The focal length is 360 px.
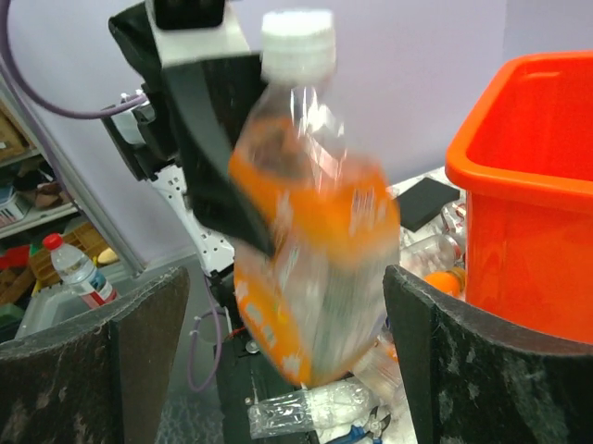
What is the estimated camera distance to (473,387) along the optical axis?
2.83 inches

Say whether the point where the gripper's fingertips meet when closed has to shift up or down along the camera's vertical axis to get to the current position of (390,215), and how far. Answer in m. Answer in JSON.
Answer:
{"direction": "up", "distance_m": 0.023}

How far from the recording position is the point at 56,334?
8.1 centimetres

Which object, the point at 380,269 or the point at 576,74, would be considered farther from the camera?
the point at 576,74

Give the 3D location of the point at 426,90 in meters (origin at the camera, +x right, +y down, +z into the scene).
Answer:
(0.315, -0.333, 0.893)

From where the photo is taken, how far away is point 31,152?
1.880 metres

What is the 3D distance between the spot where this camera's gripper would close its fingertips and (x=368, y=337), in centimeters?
5.8

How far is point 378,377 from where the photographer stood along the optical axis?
1.712 ft

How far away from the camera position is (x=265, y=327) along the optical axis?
215mm

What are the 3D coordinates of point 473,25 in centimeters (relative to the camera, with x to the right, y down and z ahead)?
(40.6, -46.5, 83.5)

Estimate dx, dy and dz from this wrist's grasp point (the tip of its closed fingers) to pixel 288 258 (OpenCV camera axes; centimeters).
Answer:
(0.1, -0.4, 1.8)

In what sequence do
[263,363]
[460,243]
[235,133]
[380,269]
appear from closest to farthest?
1. [380,269]
2. [235,133]
3. [263,363]
4. [460,243]

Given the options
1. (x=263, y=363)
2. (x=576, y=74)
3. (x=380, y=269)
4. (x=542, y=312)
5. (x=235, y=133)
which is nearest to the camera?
(x=380, y=269)

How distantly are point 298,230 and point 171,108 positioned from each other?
113 mm

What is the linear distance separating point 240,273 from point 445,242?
1.832 feet

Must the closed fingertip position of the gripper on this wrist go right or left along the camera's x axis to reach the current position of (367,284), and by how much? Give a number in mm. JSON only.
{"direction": "right", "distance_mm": 34}

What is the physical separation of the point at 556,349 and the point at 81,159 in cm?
87.5

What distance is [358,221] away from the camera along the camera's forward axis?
13.5 cm

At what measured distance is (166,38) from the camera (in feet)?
0.706

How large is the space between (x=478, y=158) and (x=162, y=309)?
367mm

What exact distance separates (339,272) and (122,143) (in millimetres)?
511

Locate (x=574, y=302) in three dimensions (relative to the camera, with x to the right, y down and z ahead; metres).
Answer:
(0.270, 0.076, 0.353)

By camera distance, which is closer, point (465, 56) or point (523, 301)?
point (523, 301)

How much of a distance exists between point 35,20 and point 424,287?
0.792 meters

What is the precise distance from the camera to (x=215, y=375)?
0.647 meters

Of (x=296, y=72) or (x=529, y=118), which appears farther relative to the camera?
(x=529, y=118)

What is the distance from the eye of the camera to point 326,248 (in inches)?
5.44
